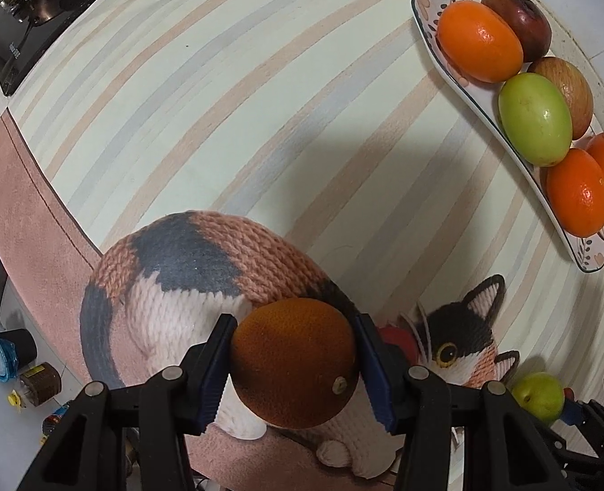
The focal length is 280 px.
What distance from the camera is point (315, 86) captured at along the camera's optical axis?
14.1cm

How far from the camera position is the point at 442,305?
0.14m

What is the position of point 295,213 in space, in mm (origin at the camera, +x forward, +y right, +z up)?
(139, -3, 16)

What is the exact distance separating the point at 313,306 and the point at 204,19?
7.77 inches

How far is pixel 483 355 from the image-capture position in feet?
0.48

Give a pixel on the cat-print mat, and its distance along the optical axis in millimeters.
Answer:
[183, 265], 133 millimeters

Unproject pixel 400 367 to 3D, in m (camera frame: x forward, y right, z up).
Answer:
(0.077, 0.031, -0.038)

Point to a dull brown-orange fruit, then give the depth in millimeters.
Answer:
[294,362], 86 millimeters

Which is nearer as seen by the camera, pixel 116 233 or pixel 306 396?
pixel 306 396

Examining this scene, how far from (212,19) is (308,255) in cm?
17.5

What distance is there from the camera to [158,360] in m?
0.13

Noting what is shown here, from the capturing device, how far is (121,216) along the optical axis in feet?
0.43

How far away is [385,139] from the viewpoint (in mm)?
144

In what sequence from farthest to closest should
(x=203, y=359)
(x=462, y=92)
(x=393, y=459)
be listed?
(x=393, y=459) → (x=462, y=92) → (x=203, y=359)

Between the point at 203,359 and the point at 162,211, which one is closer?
the point at 203,359

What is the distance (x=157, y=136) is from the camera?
0.436 feet

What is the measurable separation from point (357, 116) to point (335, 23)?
0.08 metres

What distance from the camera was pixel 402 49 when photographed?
0.15 metres

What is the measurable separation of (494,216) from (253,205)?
152 mm
